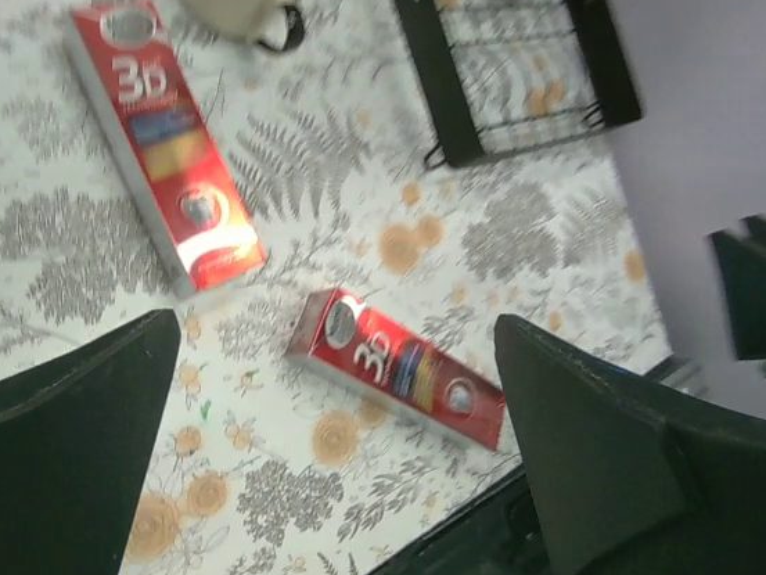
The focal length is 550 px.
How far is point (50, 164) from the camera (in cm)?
35.4
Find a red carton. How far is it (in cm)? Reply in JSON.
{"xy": [355, 345], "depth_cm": 40.4}
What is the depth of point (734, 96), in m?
0.601
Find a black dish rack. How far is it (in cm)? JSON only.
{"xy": [610, 105], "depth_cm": 64.0}
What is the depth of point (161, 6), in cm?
41.1
